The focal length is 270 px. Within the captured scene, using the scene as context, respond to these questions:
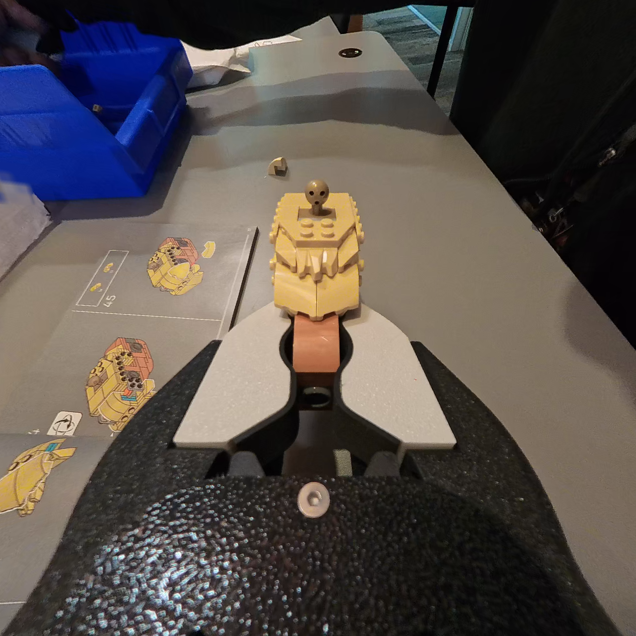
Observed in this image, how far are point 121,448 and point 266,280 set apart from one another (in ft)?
0.519

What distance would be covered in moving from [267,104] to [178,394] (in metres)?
0.400

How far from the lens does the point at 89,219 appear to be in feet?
0.820

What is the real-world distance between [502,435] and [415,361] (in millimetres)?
29

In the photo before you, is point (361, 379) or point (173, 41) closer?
point (361, 379)

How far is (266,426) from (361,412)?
2.4cm

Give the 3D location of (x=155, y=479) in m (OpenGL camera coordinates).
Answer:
(-0.034, -0.033, -0.055)

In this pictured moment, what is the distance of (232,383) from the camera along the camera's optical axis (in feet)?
0.253

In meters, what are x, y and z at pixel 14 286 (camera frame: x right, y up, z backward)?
(-0.245, 0.025, -0.215)

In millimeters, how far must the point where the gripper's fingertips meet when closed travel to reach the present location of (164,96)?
288

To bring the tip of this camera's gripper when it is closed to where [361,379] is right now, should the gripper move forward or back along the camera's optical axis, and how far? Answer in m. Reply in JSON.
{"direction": "back", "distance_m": 0.064}

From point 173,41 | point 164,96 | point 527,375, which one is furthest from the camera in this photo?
point 173,41

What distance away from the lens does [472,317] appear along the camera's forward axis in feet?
0.601

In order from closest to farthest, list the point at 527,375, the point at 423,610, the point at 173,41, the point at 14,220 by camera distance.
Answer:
the point at 423,610
the point at 527,375
the point at 14,220
the point at 173,41

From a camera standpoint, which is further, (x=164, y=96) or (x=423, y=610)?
(x=164, y=96)

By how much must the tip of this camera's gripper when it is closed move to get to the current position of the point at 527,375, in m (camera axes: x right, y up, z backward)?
(0.129, -0.046, -0.019)

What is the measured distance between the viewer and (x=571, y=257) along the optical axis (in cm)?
20.3

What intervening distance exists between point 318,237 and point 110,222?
9.75 inches

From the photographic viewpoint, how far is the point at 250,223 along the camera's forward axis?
0.237m

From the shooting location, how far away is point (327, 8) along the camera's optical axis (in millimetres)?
256

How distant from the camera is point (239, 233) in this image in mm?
229

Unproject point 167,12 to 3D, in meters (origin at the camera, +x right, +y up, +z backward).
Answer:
(-0.139, 0.283, -0.247)

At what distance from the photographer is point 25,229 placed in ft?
0.763

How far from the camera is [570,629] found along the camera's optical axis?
0.036 m

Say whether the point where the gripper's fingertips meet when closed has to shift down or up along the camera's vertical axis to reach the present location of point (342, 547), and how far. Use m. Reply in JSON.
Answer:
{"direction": "down", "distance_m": 0.048}

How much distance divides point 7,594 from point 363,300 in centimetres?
21.3

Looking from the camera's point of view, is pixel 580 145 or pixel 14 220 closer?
pixel 580 145
